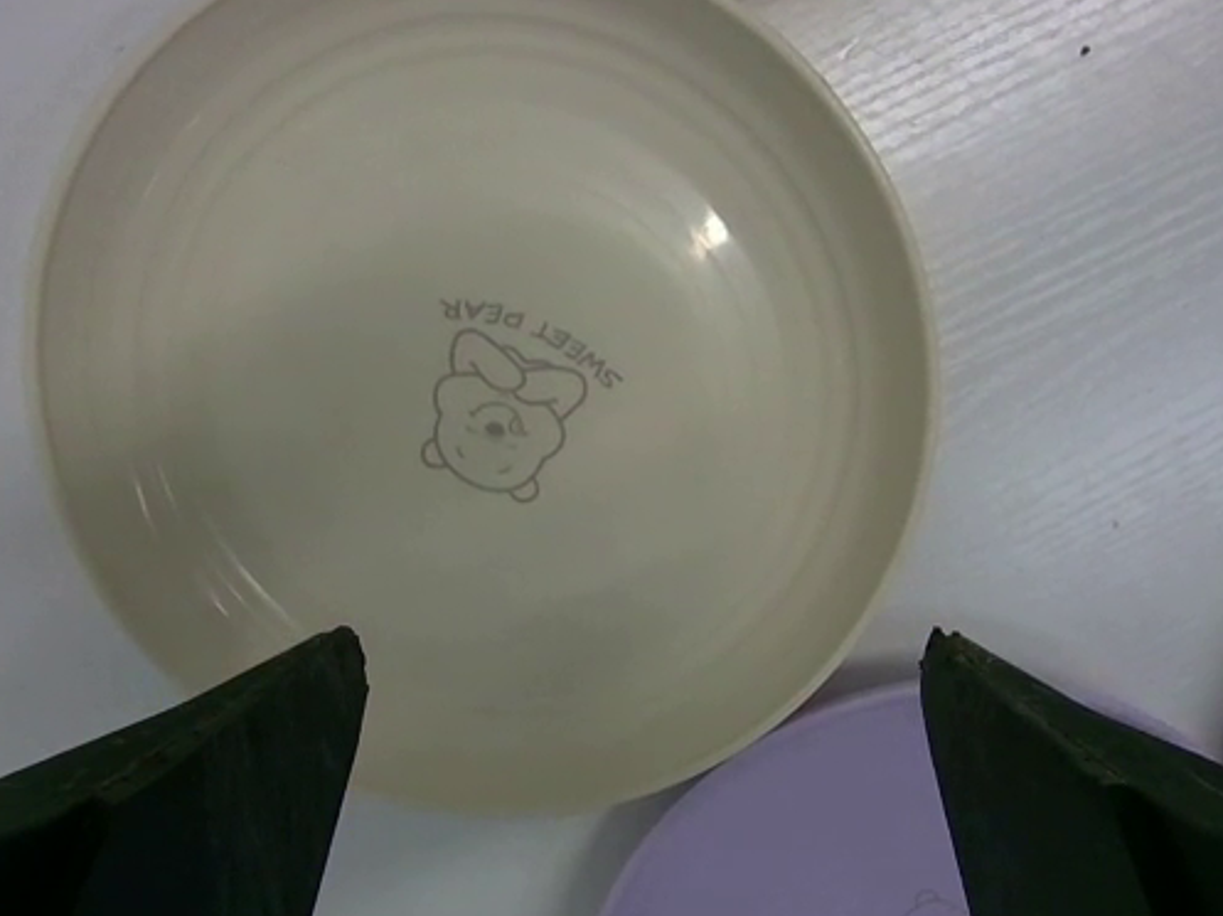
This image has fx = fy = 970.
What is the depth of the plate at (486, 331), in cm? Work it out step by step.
Physical size ≈ 19.6 cm
Edge pixels: (35, 377), (933, 377)
Size in pixels = 933 - 35 = 898 px
Depth = focal length · physical size / size in pixels = 970 · 19.6 / 898 = 21.2 cm
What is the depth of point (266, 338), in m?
0.23
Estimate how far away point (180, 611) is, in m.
0.23
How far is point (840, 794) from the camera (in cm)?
26.8
